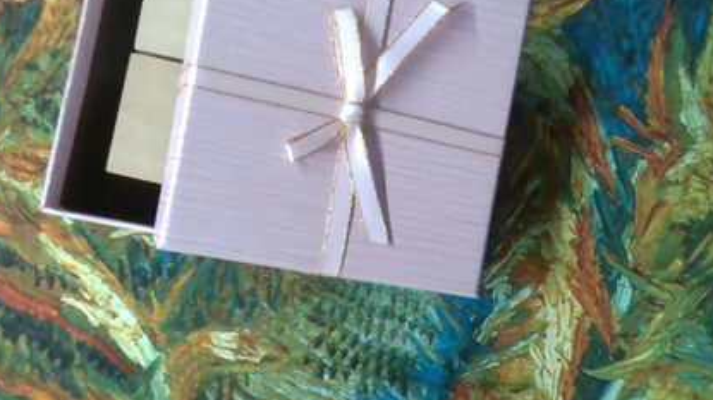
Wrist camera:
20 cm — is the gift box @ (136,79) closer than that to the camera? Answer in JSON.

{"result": false}

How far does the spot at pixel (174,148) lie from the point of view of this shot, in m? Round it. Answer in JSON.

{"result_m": 0.34}

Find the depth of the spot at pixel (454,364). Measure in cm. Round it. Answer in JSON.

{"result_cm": 42}

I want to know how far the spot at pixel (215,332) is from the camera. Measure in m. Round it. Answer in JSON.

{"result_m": 0.42}

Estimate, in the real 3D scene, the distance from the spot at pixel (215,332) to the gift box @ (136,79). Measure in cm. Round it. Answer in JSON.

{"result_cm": 14}

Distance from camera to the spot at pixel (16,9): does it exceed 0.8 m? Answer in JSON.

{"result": false}

